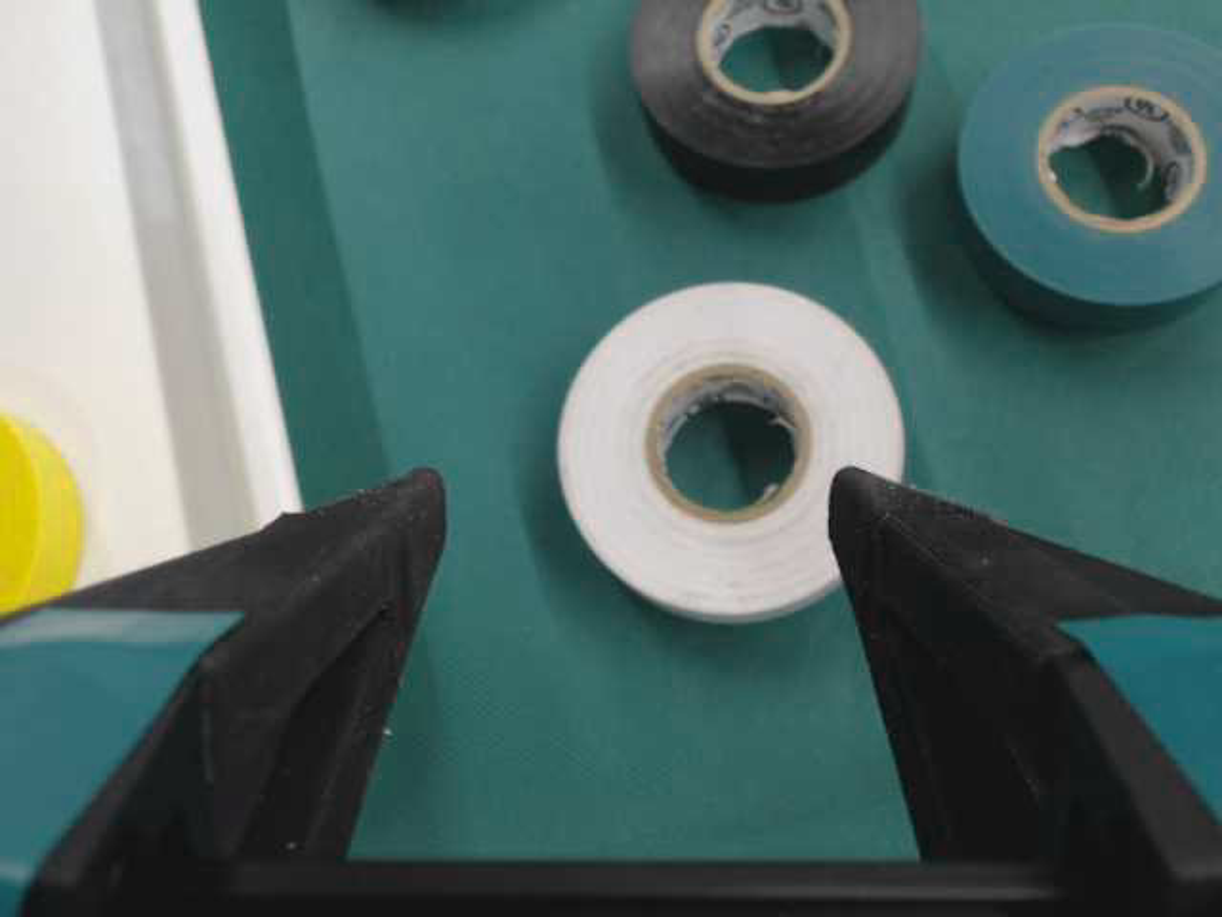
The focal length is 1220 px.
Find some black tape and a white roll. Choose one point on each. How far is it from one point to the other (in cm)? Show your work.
Black tape: pixel (739, 144), depth ~ 28.8 cm
White roll: pixel (766, 348), depth ~ 27.4 cm
Difference in the image plane ~ 5.0 cm
Depth difference = 28.8 - 27.4 = 1.4 cm
Total distance = sqrt(difference in the image plane**2 + depth difference**2) = sqrt(5.0**2 + 1.4**2) = 5.2 cm
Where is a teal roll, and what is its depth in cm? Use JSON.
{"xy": [1138, 86], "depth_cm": 27.8}
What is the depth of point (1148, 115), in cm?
27.9
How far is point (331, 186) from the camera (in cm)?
32.1
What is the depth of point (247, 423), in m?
0.260
